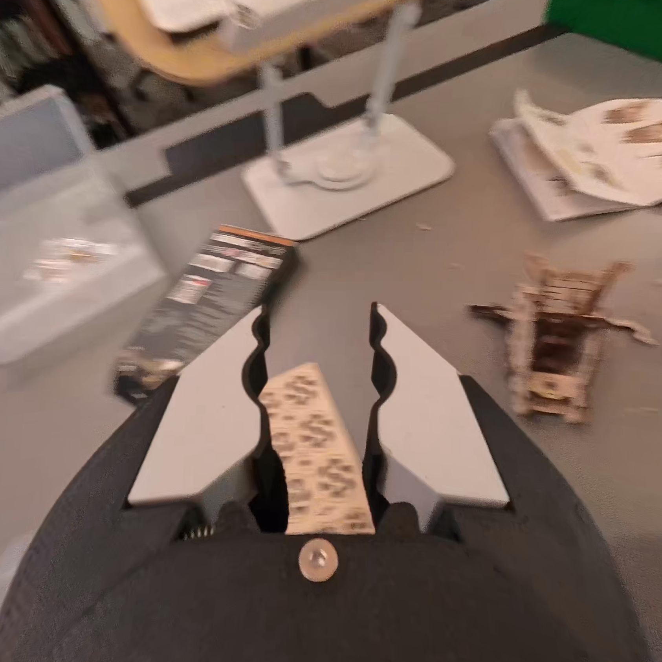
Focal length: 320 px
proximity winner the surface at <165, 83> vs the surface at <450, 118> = The surface at <450, 118>
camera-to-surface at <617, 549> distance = 19 centimetres
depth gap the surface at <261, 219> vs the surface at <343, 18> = 13 centimetres
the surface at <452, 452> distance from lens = 7 centimetres
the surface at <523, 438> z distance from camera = 7 centimetres
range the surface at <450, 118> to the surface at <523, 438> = 49 centimetres
